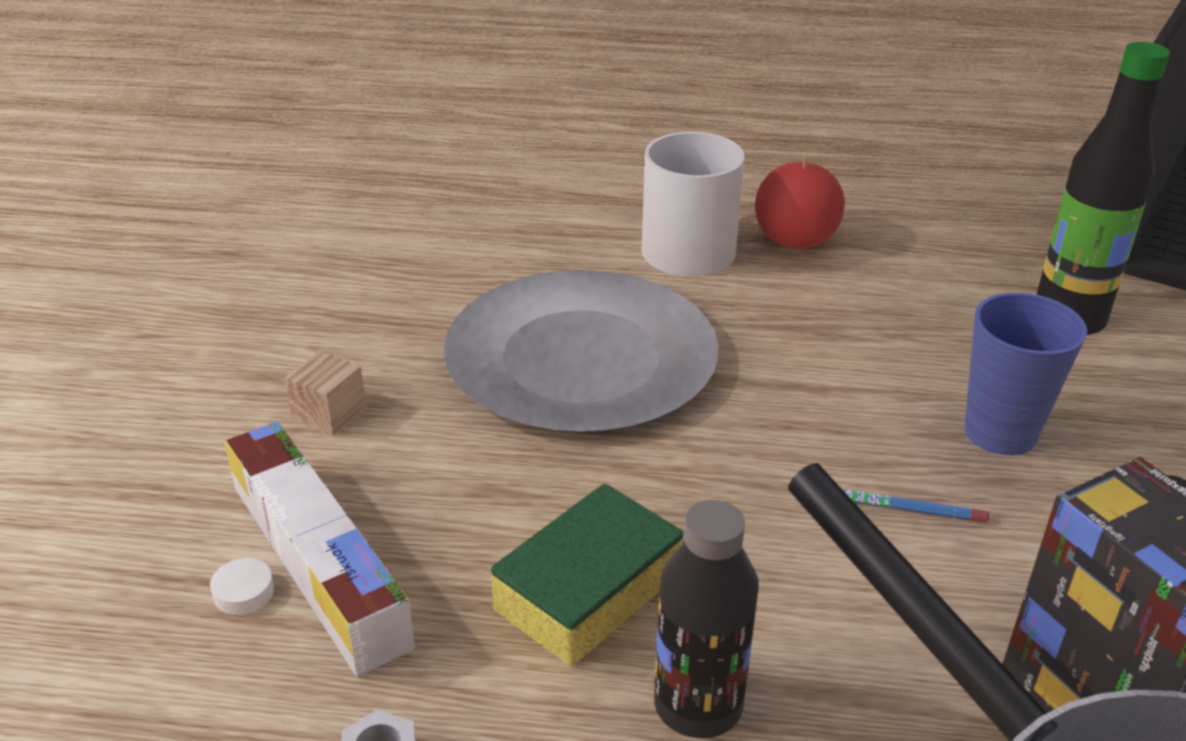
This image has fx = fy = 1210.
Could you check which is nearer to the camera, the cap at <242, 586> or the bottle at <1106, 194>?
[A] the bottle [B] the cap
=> [B] the cap
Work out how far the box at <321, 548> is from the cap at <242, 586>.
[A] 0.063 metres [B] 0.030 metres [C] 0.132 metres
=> [A] 0.063 metres
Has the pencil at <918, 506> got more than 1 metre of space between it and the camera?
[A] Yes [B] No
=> [B] No
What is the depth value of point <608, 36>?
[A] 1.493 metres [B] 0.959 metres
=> [A] 1.493 metres
